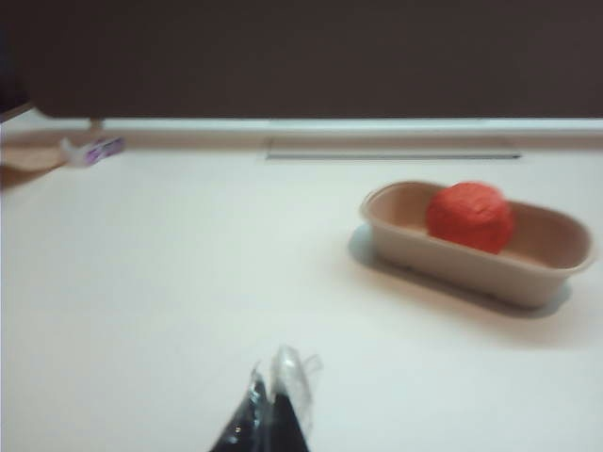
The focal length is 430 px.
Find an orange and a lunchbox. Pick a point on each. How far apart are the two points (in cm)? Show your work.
Orange: pixel (469, 216), depth ≈ 35.5 cm
Lunchbox: pixel (528, 278), depth ≈ 31.5 cm
Gap across the image ≈ 5.4 cm
Depth gap = 35.5 - 31.5 = 4.0 cm
Distance = √(gap across the image² + depth gap²) = √(5.4² + 4.0²) = 6.7 cm
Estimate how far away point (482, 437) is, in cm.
25.0
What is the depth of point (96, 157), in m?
0.64
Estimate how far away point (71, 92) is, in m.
0.73
